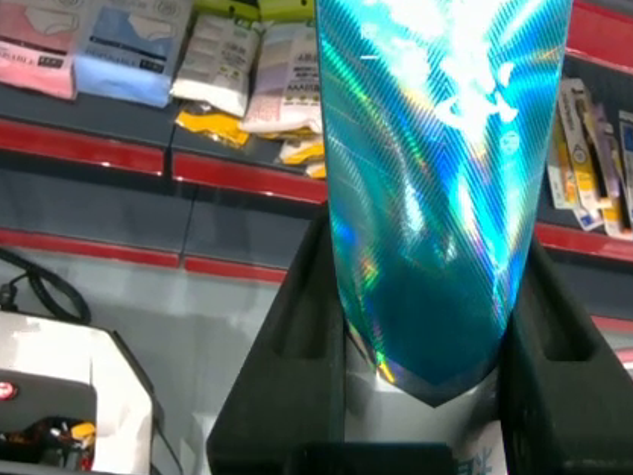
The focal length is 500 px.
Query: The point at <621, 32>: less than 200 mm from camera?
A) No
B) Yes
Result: A)
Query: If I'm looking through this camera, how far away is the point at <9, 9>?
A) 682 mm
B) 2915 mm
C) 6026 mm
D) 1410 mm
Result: A)
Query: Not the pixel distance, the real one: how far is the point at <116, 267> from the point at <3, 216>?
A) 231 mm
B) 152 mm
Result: A)
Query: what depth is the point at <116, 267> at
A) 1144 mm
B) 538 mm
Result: A)
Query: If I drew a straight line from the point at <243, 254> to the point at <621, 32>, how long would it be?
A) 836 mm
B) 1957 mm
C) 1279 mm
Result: A)
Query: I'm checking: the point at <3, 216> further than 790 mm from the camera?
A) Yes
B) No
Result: A)
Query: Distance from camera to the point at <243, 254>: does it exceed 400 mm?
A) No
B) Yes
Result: B)
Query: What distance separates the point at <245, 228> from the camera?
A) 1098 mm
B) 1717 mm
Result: A)
